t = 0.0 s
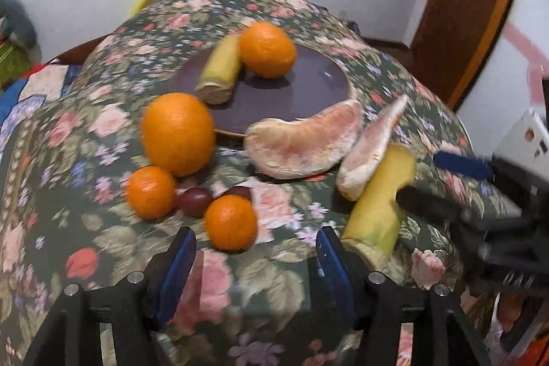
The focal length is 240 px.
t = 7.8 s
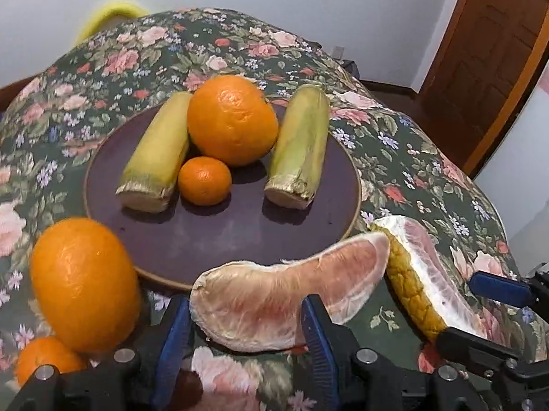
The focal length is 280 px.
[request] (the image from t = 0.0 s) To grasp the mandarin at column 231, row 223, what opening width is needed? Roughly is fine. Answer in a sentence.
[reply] It measures about 3 cm.
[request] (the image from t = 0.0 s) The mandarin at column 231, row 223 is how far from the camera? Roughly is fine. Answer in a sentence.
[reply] I'd estimate 13 cm.
